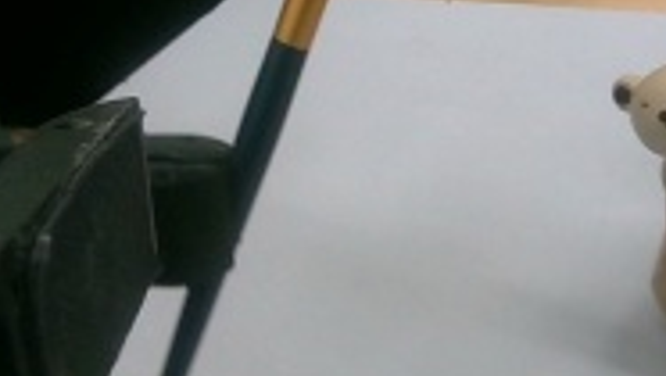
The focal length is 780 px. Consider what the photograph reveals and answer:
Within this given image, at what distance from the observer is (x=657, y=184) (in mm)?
305

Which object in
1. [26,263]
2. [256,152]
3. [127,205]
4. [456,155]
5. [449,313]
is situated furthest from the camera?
[456,155]

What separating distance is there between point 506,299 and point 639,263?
5.0 cm

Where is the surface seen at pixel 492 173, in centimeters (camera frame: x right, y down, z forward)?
(7.2, -0.7, 34.6)

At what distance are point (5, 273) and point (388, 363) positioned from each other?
233mm

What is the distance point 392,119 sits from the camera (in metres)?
0.41

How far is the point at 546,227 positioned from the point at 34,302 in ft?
0.86

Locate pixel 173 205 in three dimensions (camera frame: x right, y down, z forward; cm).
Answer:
(-3.0, 0.3, 14.9)

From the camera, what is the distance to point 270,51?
14.4cm

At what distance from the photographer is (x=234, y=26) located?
55.4 cm

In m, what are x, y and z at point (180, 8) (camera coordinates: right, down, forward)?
(-0.260, -0.308, 1.341)

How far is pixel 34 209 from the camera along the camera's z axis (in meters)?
0.08

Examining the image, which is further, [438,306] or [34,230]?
[438,306]

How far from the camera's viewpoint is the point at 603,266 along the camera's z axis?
285 millimetres

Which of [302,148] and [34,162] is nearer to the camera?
[34,162]

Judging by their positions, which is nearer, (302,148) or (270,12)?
(302,148)

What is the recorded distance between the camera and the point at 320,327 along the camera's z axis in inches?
12.48

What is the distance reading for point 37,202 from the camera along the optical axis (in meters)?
0.08

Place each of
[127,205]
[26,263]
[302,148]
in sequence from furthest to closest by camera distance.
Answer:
[302,148], [127,205], [26,263]

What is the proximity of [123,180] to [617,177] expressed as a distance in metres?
0.26

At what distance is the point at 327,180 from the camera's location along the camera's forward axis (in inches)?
15.26

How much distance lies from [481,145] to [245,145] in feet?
0.76
